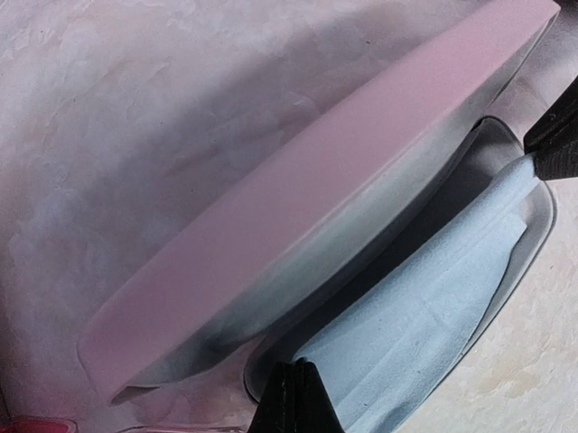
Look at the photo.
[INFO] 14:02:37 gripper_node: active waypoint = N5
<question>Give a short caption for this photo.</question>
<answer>Gripper handling an eyeglass case's contents</answer>
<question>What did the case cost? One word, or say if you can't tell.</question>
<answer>Unknown</answer>
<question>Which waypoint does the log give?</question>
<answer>The log gives the active waypoint as N5.</answer>
<question>dist the light-blue cloth @ (x=424, y=298) to the open pink case @ (x=298, y=216)?</question>
<answer>~0.100 metres.</answer>
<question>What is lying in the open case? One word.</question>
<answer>Cloth</answer>
<question>Which is nearer in depth, the open pink case @ (x=298, y=216) or pixel (x=79, y=217)?</question>
<answer>The open pink case @ (x=298, y=216).</answer>
<question>What depth would a depth sensor at the camera report for the light-blue cloth @ (x=424, y=298)?</question>
<answer>~0.122 metres.</answer>
